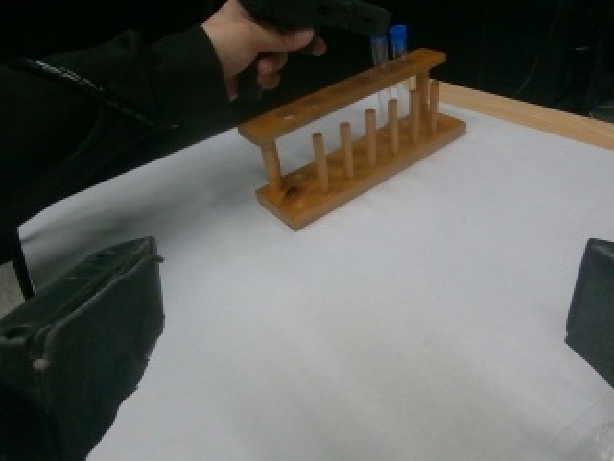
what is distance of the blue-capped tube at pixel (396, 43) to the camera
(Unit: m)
0.409 meters.
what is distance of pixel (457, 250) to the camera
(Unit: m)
0.327 meters.
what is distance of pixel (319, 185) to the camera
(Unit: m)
0.392 meters.
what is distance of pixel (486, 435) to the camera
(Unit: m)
0.218 meters.
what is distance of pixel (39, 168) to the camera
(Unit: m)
0.300 meters.
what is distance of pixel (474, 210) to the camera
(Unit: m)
0.363 meters.
